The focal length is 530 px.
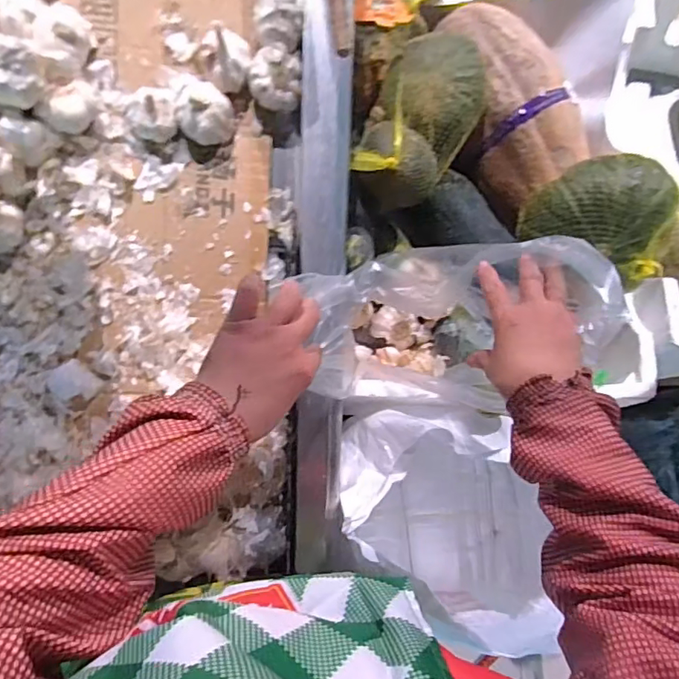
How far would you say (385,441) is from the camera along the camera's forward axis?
618 mm

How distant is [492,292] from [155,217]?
14.84 inches

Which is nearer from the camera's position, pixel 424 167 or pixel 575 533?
pixel 575 533

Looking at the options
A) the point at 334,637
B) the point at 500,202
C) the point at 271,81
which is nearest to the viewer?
the point at 334,637

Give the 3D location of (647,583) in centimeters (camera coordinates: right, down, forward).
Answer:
(20.1, 16.1, 32.7)

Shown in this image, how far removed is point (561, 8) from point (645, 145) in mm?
310

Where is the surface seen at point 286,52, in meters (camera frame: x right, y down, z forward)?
(-0.059, -0.296, 0.640)

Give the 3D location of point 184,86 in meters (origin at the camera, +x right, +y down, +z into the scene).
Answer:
(-0.172, -0.265, 0.639)

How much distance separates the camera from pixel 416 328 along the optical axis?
28.26 inches

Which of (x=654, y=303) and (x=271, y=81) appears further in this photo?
(x=654, y=303)

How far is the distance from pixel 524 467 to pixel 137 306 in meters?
0.446

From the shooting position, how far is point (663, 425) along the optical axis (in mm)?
1264

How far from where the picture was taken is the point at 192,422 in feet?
1.111

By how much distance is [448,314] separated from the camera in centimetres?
70.9

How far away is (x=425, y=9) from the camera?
2.696 ft

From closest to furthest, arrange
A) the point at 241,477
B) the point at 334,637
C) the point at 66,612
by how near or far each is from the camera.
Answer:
the point at 334,637, the point at 66,612, the point at 241,477

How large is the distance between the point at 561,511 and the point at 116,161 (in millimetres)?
569

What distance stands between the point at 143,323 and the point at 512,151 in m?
0.534

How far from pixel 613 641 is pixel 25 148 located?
0.666m

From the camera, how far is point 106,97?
0.628 m

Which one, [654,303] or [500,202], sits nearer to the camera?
[654,303]

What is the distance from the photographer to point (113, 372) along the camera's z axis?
597mm

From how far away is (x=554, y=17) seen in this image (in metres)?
0.878
